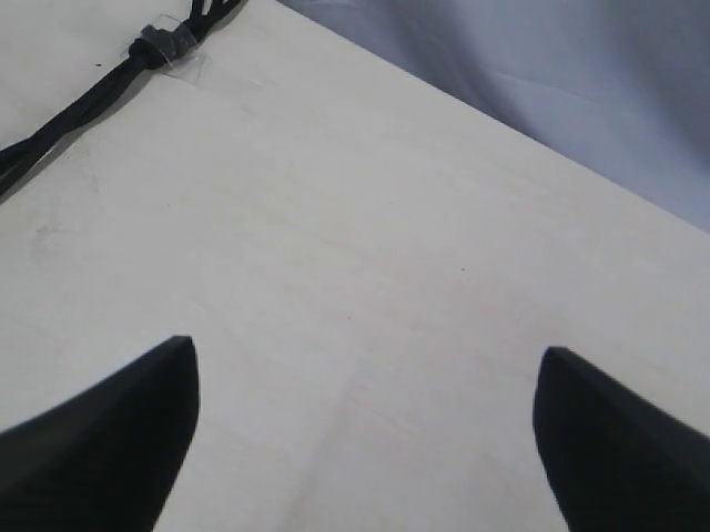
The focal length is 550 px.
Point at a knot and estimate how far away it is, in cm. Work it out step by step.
Pixel: (161, 47)
Edges: (147, 66), (172, 31)
Apparent span = sqrt((172 - 147)^2 + (66 - 31)^2) = 43 px
Real span ≈ 3.2 cm
Distance = focal length * real span / apparent span = 550 * 3.2 / 43 = 40.9 cm
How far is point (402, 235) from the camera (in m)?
0.39
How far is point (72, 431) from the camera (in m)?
0.08
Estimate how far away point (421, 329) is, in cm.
35.6
